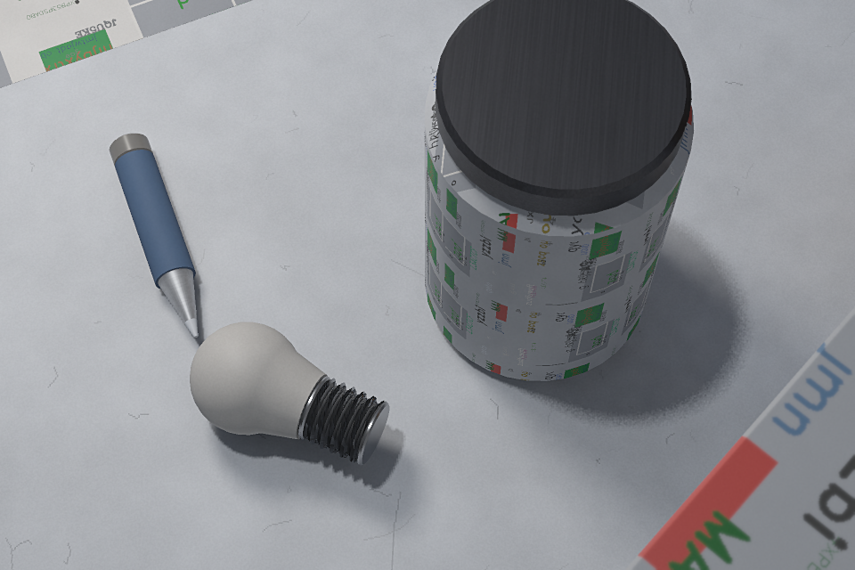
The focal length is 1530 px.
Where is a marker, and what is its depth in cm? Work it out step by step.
Position in the image: (156, 223)
Opposite edges: (141, 242), (179, 229)
Size in pixels = √((179 − 141)² + (242 − 229)²) = 40 px
Real size ≈ 1.6 cm
Distance = focal length × real size ÷ size in pixels = 1530 × 1.6 ÷ 40 = 61.2 cm
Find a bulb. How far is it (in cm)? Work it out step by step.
Position in the image: (280, 393)
Opposite edges: (194, 355), (381, 435)
Size in pixels = √((381 − 194)² + (435 − 355)²) = 203 px
Real size ≈ 7.4 cm
Distance = focal length × real size ÷ size in pixels = 1530 × 7.4 ÷ 203 = 55.8 cm
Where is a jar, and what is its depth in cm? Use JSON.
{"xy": [550, 180], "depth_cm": 46.5}
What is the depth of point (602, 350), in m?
0.576
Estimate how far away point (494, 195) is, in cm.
47.6
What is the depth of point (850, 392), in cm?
25.3
